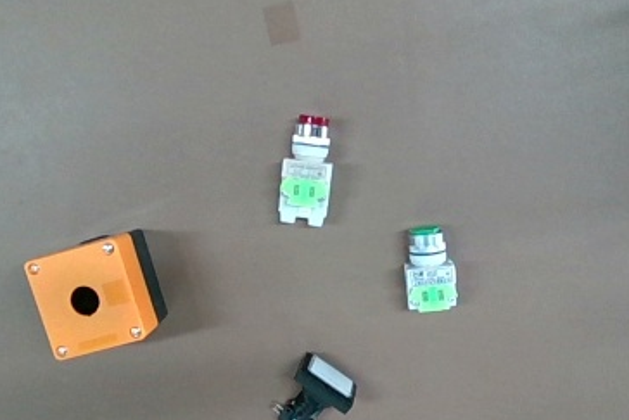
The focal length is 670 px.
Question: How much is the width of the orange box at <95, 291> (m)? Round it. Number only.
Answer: 0.09

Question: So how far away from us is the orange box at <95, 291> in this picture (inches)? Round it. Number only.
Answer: 19

